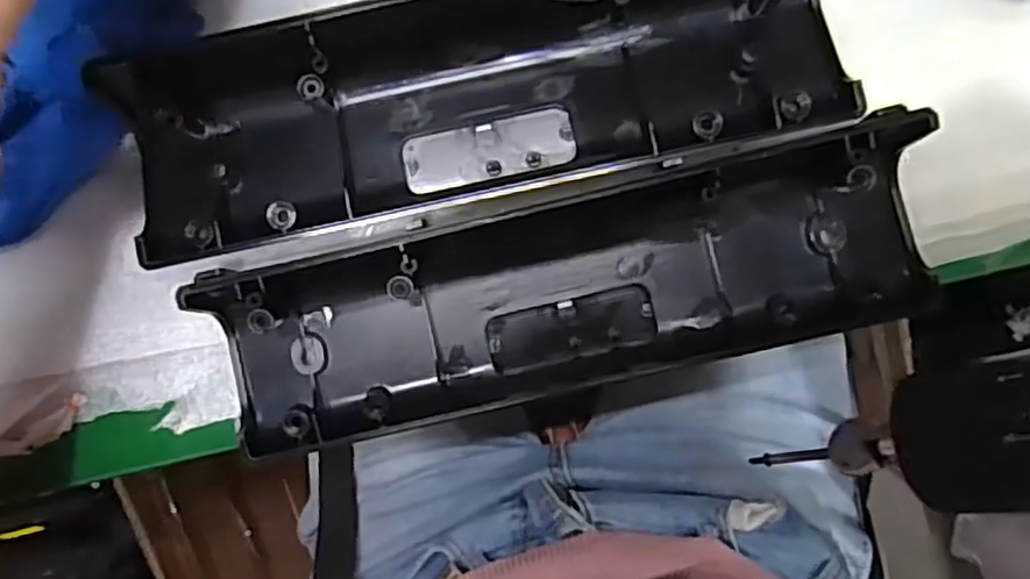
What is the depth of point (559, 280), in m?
0.249
